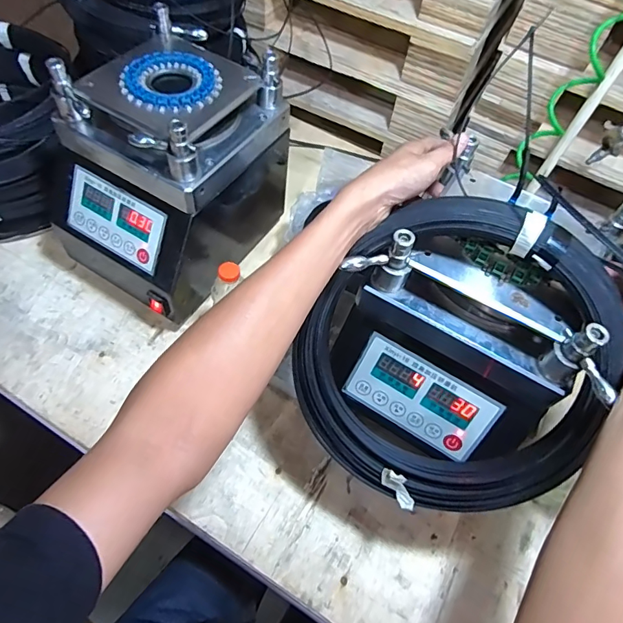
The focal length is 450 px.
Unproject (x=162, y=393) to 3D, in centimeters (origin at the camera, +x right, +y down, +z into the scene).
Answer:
(-10.2, 5.6, 30.7)

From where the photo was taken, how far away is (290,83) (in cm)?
105.7

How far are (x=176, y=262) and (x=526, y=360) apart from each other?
1.344ft

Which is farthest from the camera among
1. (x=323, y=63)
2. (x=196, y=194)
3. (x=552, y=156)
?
(x=323, y=63)

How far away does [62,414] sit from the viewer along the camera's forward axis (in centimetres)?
58.9

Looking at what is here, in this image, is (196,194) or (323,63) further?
(323,63)

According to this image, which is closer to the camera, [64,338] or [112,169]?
[112,169]

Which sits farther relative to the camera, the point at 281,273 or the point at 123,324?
the point at 123,324

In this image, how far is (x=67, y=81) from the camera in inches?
20.05

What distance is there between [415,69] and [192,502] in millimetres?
869

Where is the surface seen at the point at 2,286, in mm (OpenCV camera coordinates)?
(-472, -39, 679)

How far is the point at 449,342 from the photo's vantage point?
0.465 meters

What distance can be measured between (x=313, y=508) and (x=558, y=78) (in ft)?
2.608

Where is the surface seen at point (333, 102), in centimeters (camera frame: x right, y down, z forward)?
(5.1, -49.0, 105.1)

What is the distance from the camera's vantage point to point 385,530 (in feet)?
1.807

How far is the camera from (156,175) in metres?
0.511

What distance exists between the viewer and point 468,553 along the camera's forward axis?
0.549m

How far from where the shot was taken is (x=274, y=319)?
35.1 centimetres

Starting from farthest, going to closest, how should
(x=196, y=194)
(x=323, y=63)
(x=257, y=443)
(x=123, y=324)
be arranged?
(x=323, y=63) > (x=123, y=324) > (x=257, y=443) > (x=196, y=194)

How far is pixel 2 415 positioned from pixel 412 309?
144.1 cm

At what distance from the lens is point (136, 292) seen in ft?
2.269

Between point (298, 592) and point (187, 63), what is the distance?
2.136ft

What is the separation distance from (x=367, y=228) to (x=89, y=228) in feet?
1.298
